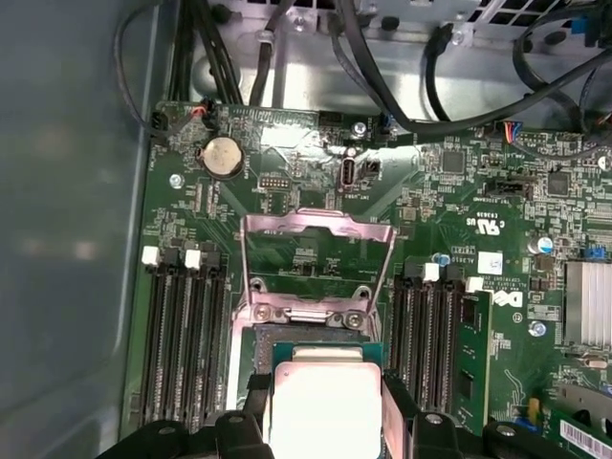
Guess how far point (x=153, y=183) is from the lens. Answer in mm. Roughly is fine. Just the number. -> 200
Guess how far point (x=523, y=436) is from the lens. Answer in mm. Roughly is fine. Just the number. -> 99
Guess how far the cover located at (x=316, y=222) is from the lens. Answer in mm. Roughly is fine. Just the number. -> 146
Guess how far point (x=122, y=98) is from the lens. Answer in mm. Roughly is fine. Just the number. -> 173
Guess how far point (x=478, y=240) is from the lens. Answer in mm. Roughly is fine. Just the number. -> 201
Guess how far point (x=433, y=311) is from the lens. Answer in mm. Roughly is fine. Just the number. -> 193
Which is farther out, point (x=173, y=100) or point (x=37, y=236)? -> point (x=173, y=100)
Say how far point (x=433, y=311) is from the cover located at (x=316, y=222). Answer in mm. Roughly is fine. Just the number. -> 89
